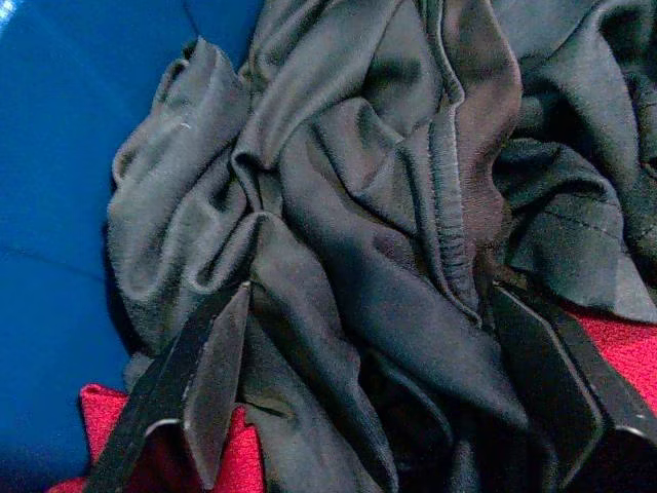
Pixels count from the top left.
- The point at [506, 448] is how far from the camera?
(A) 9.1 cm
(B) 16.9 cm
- A
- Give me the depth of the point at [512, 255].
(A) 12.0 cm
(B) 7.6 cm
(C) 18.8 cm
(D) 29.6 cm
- A
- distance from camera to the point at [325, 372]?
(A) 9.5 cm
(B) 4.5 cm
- A
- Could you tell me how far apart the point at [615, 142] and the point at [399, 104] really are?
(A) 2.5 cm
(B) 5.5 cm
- B
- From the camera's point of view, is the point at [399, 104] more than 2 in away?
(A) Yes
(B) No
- A
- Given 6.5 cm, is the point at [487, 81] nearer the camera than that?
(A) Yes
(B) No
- B
